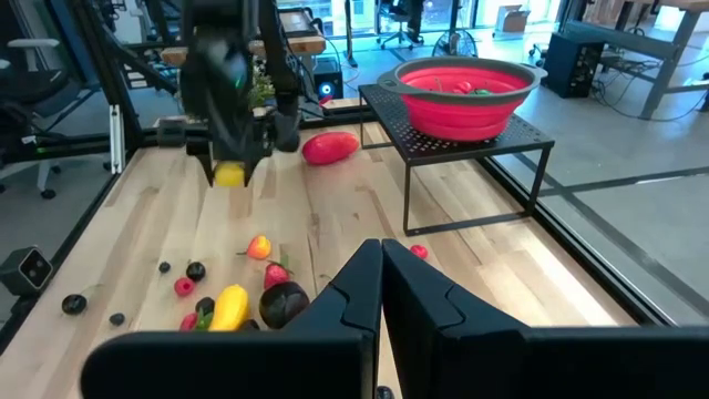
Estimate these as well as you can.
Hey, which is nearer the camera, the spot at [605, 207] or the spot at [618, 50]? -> the spot at [605, 207]
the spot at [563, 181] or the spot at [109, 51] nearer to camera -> the spot at [109, 51]
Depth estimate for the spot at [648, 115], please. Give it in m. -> ~2.65 metres
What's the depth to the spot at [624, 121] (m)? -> ~2.71 metres
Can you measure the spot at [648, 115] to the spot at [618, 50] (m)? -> ~0.61 metres
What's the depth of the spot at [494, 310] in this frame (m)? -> ~0.06 metres
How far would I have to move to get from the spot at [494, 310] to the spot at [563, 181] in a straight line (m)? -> ~2.37 metres
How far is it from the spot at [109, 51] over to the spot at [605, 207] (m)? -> ~2.19 metres
